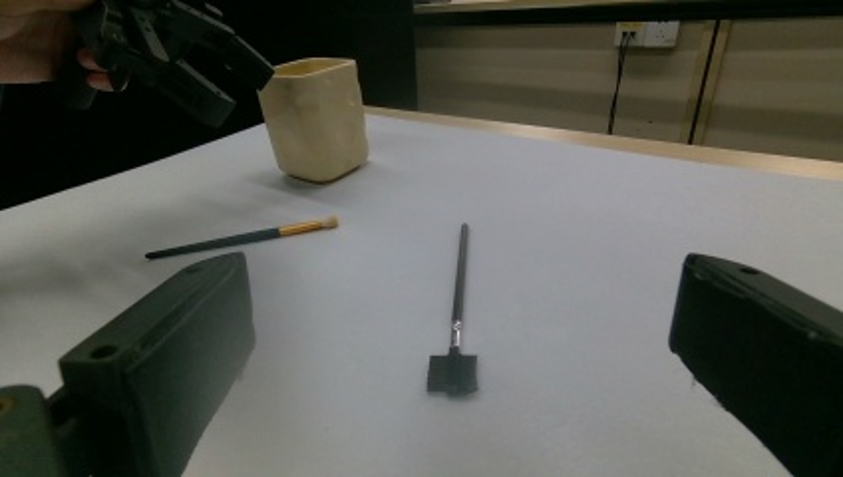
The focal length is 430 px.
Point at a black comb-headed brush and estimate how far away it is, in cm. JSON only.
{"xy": [452, 372], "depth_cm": 21.9}
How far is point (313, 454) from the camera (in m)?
0.19
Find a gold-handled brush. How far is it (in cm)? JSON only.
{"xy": [293, 229], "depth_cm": 36.3}
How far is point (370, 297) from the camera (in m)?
0.28
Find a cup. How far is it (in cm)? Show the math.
Position in the image: (311, 98)
Opposite edges: (267, 128), (362, 113)
Size in pixels = sqrt((362 - 267)**2 + (128 - 113)**2) = 96 px
Real size ~ 9.6 cm
Depth = focal length * real size / size in pixels = 430 * 9.6 / 96 = 43.0 cm
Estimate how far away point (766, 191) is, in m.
0.34
